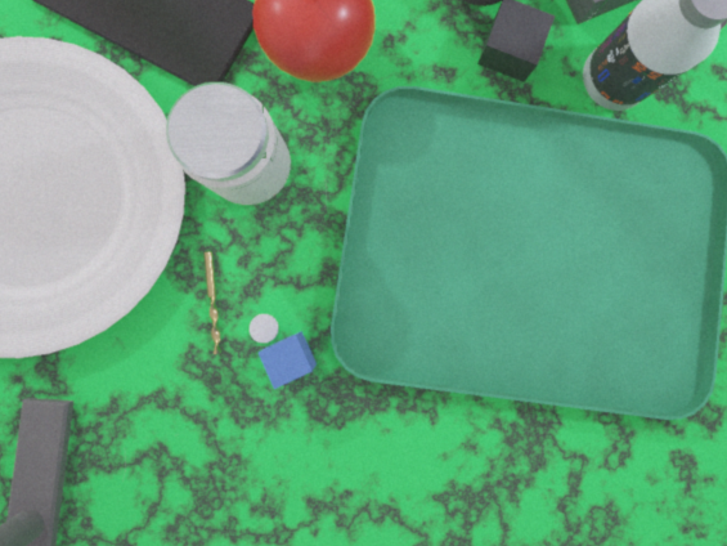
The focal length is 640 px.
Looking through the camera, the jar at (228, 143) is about 14.4in away.
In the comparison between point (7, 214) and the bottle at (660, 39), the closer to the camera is the bottle at (660, 39).
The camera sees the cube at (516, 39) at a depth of 17.1in.
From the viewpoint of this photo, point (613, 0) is 17.6in away.
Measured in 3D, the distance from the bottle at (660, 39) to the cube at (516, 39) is 4.1in.
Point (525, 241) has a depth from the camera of 18.4in.
